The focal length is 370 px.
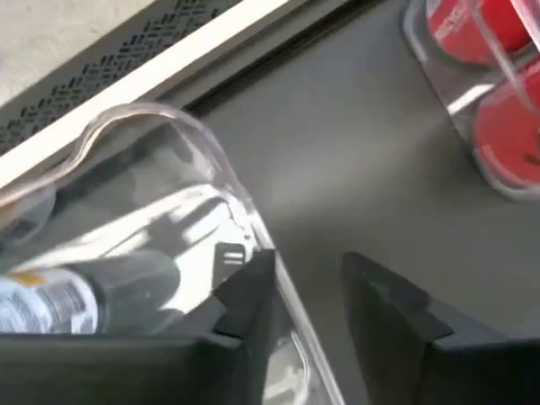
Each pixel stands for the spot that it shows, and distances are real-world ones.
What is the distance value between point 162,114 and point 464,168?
0.182 metres

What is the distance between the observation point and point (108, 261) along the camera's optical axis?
0.742ft

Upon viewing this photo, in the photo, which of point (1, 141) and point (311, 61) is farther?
point (1, 141)

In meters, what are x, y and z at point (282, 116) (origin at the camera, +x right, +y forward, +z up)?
(0.008, 0.227, 0.053)

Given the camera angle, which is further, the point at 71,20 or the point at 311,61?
the point at 71,20

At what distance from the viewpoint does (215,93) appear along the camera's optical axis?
22.9 cm

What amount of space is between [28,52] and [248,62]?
4.058ft

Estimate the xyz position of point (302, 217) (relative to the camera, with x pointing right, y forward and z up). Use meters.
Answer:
(0.020, 0.221, -0.009)

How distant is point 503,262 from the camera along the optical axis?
0.694ft

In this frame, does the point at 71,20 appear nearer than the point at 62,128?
No

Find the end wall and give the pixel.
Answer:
[232, 185]

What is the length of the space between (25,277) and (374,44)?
0.235 metres

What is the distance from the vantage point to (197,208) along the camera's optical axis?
0.735 feet

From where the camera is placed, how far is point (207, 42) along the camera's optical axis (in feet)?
0.719

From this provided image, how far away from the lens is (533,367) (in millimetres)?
36

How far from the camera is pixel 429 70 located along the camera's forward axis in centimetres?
21.7

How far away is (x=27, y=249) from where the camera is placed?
230mm

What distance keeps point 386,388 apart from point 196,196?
0.172 metres
